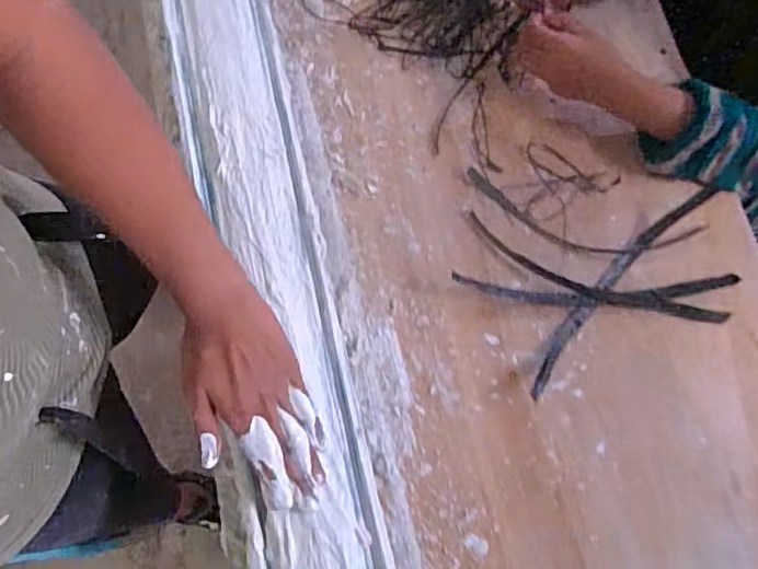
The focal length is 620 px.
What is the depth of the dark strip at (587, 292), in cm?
63.9
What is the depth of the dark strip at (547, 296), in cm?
62.2
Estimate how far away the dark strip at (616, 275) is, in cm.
63.5
